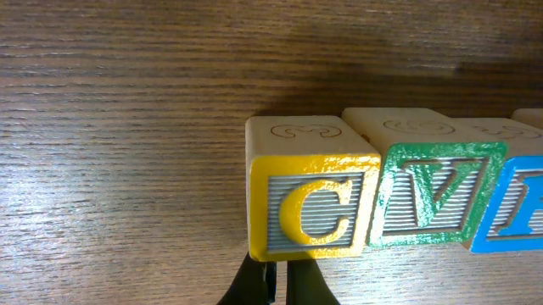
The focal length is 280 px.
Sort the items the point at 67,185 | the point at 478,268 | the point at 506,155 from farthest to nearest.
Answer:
the point at 478,268 → the point at 67,185 → the point at 506,155

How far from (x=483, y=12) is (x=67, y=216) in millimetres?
146

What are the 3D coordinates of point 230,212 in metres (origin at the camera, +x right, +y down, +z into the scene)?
(-0.015, 0.021, 0.099)

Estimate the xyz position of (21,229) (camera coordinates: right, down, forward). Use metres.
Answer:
(-0.086, 0.026, 0.093)

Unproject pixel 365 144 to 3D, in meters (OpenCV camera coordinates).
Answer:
(0.022, -0.002, 0.066)

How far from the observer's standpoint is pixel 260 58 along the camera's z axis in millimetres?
79

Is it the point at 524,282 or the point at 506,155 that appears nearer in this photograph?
the point at 506,155

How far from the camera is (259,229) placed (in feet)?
0.217

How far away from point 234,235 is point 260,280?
37mm

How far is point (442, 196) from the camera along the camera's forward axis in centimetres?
6.7

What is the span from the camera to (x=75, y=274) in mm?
104

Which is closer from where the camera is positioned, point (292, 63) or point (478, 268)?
point (292, 63)

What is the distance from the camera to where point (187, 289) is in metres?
0.112

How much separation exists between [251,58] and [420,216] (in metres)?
0.062

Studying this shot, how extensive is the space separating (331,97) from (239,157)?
0.035 meters

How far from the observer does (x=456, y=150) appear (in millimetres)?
63

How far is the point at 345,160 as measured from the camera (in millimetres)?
61

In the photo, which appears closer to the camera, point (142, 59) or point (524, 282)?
point (142, 59)

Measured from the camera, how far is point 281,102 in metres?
0.084

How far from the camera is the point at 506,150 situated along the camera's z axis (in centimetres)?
6.4

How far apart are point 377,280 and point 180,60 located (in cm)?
11.9

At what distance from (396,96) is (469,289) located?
10.8 centimetres

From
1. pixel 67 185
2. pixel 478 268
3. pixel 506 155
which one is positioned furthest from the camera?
pixel 478 268
